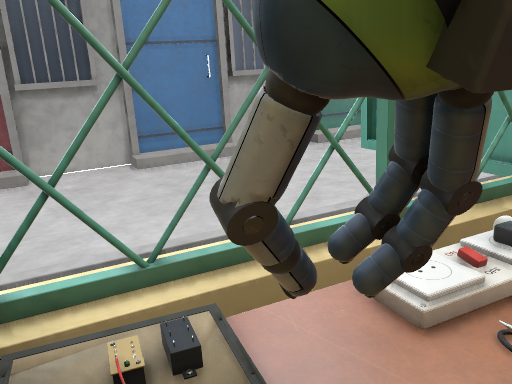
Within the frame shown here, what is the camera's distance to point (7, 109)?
14.940 ft

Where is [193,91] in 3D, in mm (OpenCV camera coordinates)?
(-762, -1225, 5436)

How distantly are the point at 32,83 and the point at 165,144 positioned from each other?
155.6cm

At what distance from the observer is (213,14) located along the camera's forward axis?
17.515 feet

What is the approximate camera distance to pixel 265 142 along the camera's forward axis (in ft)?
0.466

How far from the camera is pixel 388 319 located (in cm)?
45.7

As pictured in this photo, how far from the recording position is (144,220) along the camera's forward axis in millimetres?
3254

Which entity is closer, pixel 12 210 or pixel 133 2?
pixel 12 210

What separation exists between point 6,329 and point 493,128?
121.3cm

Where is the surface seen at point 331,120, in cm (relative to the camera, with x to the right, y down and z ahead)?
(108.3, -102.5, 639.4)

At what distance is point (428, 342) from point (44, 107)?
5.147 meters

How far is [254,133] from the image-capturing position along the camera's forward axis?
144 mm

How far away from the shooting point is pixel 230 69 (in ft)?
18.223

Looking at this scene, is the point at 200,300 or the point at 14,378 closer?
the point at 14,378

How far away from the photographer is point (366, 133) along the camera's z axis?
1.658m

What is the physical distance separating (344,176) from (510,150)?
298.8 cm

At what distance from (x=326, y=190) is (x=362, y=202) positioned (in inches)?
140.15

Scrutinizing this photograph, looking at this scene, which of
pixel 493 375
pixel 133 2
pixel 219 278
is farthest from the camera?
pixel 133 2

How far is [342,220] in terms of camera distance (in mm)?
709

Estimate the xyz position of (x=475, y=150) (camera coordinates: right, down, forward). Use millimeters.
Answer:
(81, -15, 165)

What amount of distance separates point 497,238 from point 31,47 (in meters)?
5.081

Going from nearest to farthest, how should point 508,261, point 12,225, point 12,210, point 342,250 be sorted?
1. point 342,250
2. point 508,261
3. point 12,225
4. point 12,210

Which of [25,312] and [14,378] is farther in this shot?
[25,312]
